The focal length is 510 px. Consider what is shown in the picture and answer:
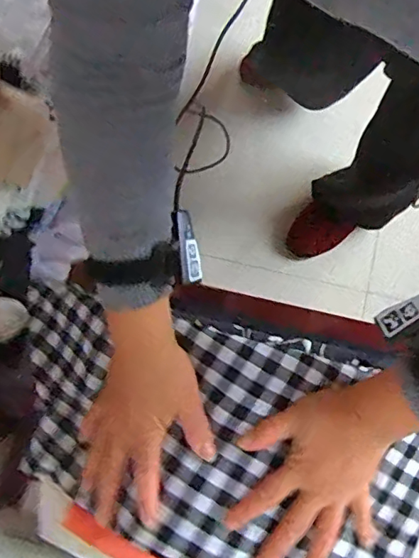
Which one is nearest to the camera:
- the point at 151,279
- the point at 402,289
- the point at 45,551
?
the point at 151,279

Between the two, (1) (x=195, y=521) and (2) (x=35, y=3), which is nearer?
(1) (x=195, y=521)

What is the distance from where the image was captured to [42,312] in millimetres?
562

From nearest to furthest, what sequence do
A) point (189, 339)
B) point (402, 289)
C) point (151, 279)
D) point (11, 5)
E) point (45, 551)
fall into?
point (151, 279), point (189, 339), point (45, 551), point (11, 5), point (402, 289)

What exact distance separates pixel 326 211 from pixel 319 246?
3.60 inches

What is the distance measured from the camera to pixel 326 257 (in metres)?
1.254

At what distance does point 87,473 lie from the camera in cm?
49.2

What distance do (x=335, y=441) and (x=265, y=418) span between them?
6.2cm

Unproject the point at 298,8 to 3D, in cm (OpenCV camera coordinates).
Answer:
(17.4, -52.6, 94.3)

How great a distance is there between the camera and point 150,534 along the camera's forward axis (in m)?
0.446

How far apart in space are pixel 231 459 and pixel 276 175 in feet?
3.111

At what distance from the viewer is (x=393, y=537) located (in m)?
0.457

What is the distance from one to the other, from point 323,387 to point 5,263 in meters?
0.442

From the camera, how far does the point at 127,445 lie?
0.469 m

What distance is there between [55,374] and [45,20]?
65.2cm

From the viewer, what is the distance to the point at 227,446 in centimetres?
45.3

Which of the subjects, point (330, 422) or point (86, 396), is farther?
point (86, 396)

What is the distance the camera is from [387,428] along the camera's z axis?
412 millimetres

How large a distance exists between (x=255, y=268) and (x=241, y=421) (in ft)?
2.779

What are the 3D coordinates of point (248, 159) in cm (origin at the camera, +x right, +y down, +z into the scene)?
(10.1, -30.4, 127.2)

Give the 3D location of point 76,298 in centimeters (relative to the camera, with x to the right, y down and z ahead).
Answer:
(-13.0, 1.8, 53.4)

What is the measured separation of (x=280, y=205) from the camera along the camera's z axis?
4.234ft

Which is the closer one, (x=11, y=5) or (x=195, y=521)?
(x=195, y=521)
